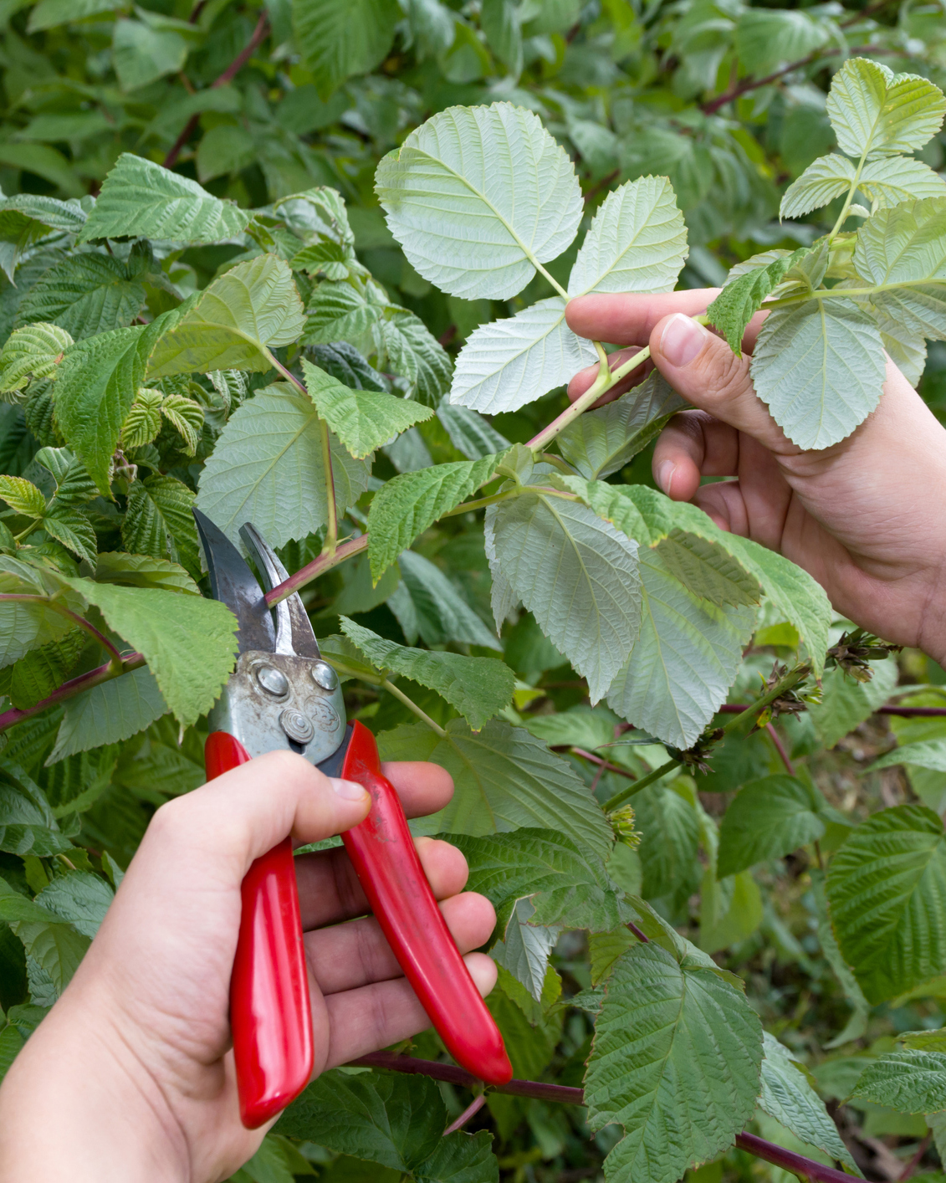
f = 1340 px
(1) Determine the physical width of the red shear handle at (268,973).
Solution: 2 centimetres.
(2) Width of the pruning shears at (374,846) please.
Solution: 6 centimetres.
(3) So how long's the metal shear jaw at (271,658)?
Solution: 10 centimetres.
(4) Longest visible extent of the red shear handle at (268,973)?
Solution: 11 centimetres.
(5) Not the pixel distance, the real one: how far is the red shear handle at (268,973) from the pruning shears at (374,846)?
Solution: 6 centimetres.
(6) What's your best estimate of how long the pruning shears at (374,846) is?
Solution: 19 centimetres.
